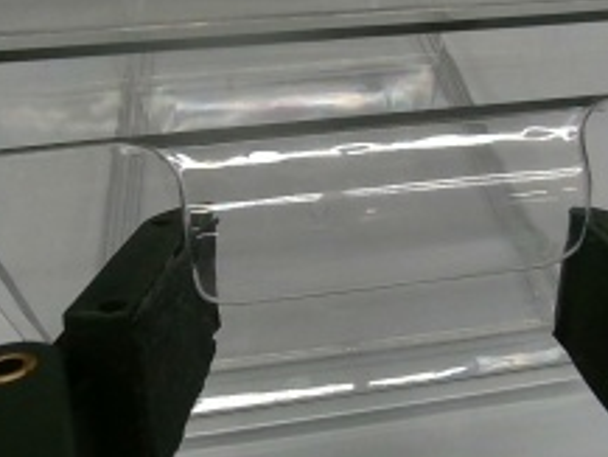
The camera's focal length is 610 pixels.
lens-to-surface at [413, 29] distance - 0.087 m
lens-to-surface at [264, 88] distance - 0.274 m
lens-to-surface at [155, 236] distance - 0.089 m
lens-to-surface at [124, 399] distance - 0.073 m
